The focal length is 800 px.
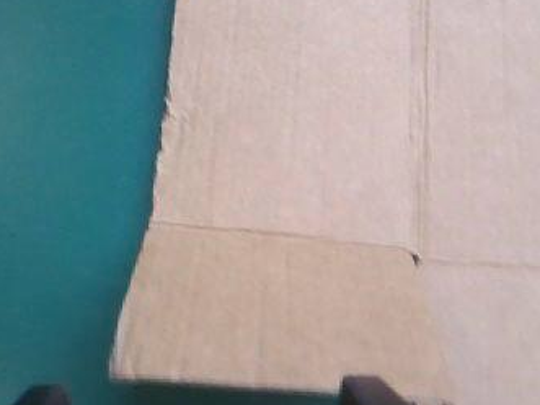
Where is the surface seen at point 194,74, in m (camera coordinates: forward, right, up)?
(0.311, -0.029, 0.049)

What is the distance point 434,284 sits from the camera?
0.284 metres

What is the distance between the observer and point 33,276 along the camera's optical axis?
0.278 meters

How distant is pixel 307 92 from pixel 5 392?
6.08 inches

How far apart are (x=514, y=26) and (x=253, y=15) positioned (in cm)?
10.0

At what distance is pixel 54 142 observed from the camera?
29.5 centimetres

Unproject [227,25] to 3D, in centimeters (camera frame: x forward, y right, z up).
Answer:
(31.8, -1.7, 6.9)

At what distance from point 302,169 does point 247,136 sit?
0.96 inches

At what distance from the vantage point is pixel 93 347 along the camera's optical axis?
27.3 centimetres

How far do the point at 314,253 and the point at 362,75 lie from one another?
75 millimetres

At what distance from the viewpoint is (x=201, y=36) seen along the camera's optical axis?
0.317 metres

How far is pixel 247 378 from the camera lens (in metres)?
0.221

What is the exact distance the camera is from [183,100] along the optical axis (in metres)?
0.307

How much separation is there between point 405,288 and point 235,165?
7.6 centimetres

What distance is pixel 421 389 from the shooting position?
22.7 centimetres

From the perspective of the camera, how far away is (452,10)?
32.4 cm

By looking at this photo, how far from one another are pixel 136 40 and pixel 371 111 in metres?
0.093

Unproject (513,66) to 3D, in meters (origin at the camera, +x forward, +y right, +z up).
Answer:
(0.317, 0.091, 0.051)
